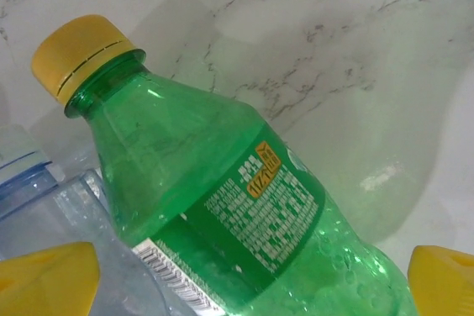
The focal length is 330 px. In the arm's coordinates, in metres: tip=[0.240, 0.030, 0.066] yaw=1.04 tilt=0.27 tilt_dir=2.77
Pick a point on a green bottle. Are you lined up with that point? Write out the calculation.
Green bottle: pixel (234, 215)
Where the gripper would land: (254, 261)
Gap right in the image ≈ -0.005 m
Gap up in the image ≈ 0.014 m
Image right, in the arm's axes = (cos(yaw), sin(yaw)) = (cos(1.04), sin(1.04)) = (0.506, 0.862)
Image up, in the arm's axes = (-sin(yaw), cos(yaw)) = (-0.862, 0.506)
Move = gap right · image right + gap up · image up = -0.005 · (0.506, 0.862) + 0.014 · (-0.862, 0.506) = (-0.015, 0.003) m
New position = tip + move = (0.240, 0.030) + (-0.015, 0.003) = (0.225, 0.033) m
Distance to move = √((-0.015)² + 0.003²) = 0.015 m
Lined up (within 0.02 m)? 0.015 < 0.02, so yes
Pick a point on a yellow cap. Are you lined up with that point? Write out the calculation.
Yellow cap: pixel (80, 52)
Where the gripper would land: (254, 261)
Gap right in the image ≈ -0.049 m
Gap up in the image ≈ 0.058 m
Image right, in the arm's axes = (cos(yaw), sin(yaw)) = (cos(1.04), sin(1.04)) = (0.506, 0.862)
Image up, in the arm's axes = (-sin(yaw), cos(yaw)) = (-0.862, 0.506)
Move = gap right · image right + gap up · image up = -0.049 · (0.506, 0.862) + 0.058 · (-0.862, 0.506) = (-0.075, -0.013) m
New position = tip + move = (0.240, 0.030) + (-0.075, -0.013) = (0.165, 0.017) m
Distance to move = √((-0.075)² + (-0.013)²) = 0.076 m
Lined up (within 0.02 m)? 0.076 ≥ 0.02, so no
